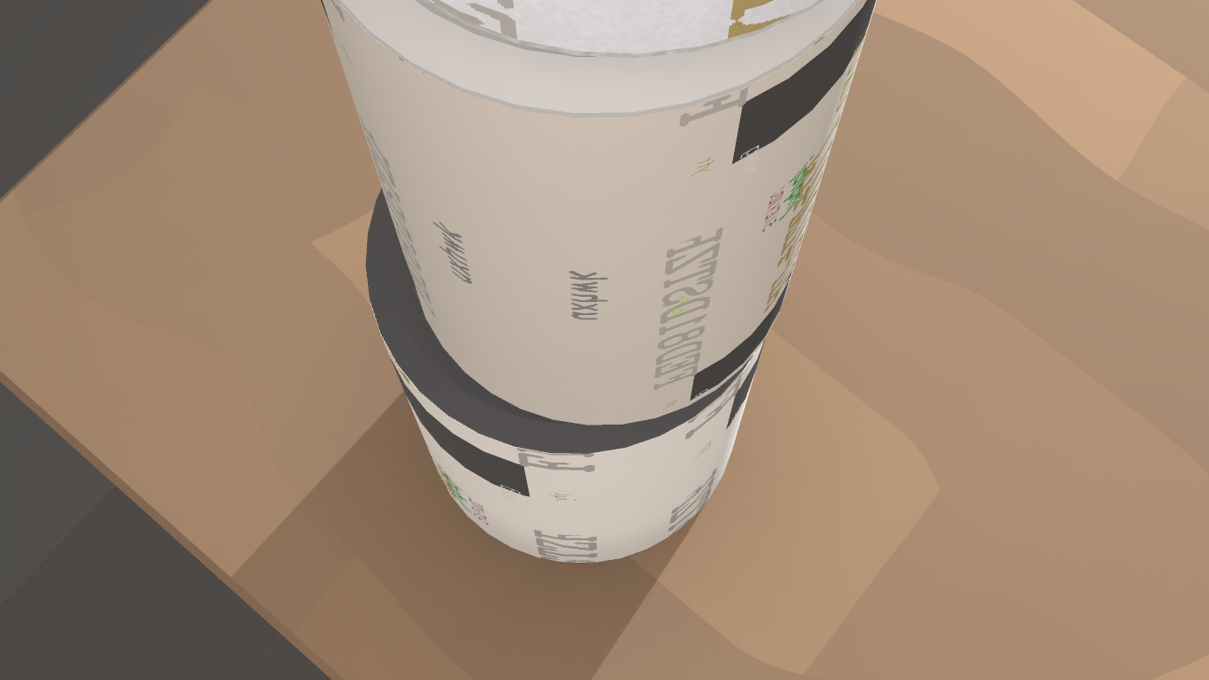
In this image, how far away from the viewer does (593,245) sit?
0.19 meters

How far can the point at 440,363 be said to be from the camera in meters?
0.27

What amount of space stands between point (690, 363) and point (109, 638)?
1111 millimetres

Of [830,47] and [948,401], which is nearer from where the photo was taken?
[830,47]

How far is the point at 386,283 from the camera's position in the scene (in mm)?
276

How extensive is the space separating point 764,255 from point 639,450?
0.231ft

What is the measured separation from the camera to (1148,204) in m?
0.40

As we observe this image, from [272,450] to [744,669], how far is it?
0.405 feet

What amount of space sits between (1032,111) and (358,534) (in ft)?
0.66

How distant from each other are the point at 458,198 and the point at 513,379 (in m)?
0.07

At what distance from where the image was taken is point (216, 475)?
1.239ft

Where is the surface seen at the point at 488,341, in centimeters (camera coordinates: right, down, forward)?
(-1.7, 0.0, 23.6)

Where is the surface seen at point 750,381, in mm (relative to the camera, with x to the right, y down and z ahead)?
(28, 8, 301)

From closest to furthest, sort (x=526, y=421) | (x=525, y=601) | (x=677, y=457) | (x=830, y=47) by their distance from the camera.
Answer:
(x=830, y=47), (x=526, y=421), (x=677, y=457), (x=525, y=601)

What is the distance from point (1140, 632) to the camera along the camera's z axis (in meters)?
0.37

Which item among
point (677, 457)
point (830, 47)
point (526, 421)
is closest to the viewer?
point (830, 47)

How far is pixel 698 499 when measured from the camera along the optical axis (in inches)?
13.88

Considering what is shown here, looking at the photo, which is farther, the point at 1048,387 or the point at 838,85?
the point at 1048,387

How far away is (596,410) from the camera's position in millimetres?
255

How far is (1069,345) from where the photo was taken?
38.8 cm

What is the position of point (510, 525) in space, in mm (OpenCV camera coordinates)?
(-20, 40, 342)

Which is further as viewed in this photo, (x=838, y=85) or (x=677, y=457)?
(x=677, y=457)

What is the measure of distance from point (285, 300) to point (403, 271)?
0.12 meters
